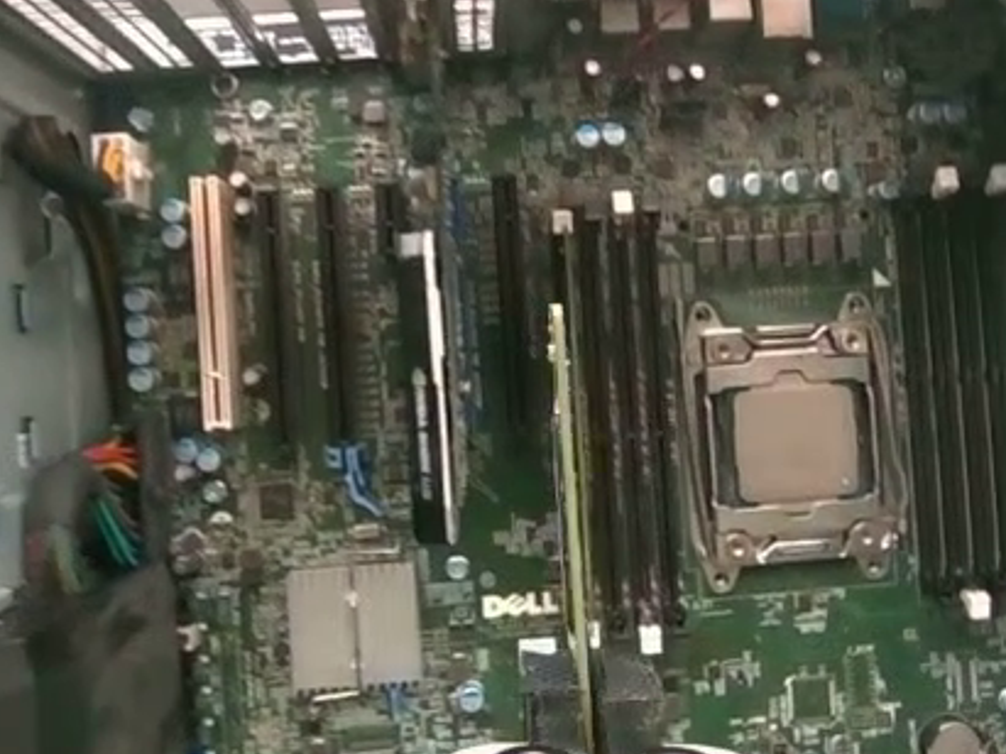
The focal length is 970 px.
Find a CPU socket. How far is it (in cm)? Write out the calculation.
Location: (791, 463)
Edge pixels: (782, 327), (801, 561)
Size in pixels = √((801 - 782)² + (561 - 327)²) = 235 px
Actual size ≈ 8.3 cm
Depth = focal length × actual size / size in pixels = 970 × 8.3 / 235 = 34.3 cm
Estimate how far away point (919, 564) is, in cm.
34.8
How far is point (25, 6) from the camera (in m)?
0.262
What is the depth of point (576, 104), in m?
0.348
